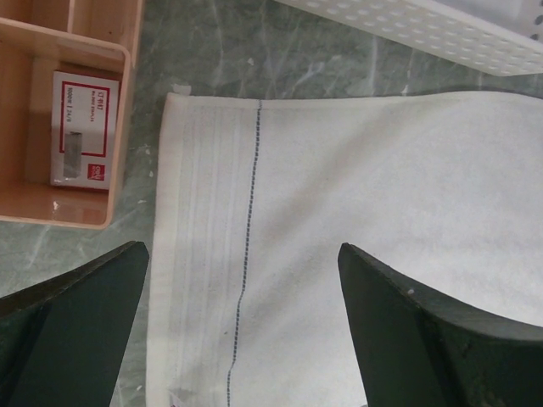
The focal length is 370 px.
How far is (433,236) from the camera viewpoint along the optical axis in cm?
34.6

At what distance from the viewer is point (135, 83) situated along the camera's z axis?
0.238 metres

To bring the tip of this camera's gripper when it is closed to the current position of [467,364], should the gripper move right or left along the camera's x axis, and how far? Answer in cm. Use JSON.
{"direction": "right", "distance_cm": 4.5}

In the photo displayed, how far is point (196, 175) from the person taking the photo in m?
0.266

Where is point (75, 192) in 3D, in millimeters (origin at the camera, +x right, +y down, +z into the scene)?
(-124, -7, 226)

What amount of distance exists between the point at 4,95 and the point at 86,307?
149 mm

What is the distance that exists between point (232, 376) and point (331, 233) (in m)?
0.148

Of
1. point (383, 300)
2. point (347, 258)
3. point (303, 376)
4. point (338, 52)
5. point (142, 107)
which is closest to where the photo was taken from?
point (383, 300)

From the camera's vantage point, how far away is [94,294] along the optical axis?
0.101 metres

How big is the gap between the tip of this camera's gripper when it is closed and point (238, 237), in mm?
139

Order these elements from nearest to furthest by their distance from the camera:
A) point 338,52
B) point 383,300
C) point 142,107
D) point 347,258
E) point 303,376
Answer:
point 383,300
point 347,258
point 142,107
point 338,52
point 303,376

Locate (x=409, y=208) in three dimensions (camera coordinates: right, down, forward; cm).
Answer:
(12.3, 0.4, 33.1)

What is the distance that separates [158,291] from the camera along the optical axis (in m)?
0.275

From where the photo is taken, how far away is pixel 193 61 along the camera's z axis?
25.1 centimetres

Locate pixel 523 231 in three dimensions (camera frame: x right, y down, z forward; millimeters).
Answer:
(257, 29, 381)

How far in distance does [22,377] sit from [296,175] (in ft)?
0.784

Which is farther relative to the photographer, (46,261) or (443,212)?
(443,212)

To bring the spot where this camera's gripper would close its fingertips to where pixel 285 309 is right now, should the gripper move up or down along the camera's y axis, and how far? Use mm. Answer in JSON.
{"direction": "down", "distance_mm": 72}

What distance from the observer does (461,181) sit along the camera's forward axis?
34.3cm

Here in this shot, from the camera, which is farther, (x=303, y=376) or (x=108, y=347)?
(x=303, y=376)

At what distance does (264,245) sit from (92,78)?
6.67 inches

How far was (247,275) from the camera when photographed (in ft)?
0.969

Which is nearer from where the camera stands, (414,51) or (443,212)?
(414,51)

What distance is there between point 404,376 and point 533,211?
1.236 feet

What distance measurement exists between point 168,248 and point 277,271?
9.1 cm

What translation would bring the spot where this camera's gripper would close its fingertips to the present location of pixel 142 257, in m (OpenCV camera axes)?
(-0.040, 0.003, -0.004)

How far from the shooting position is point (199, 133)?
10.28 inches
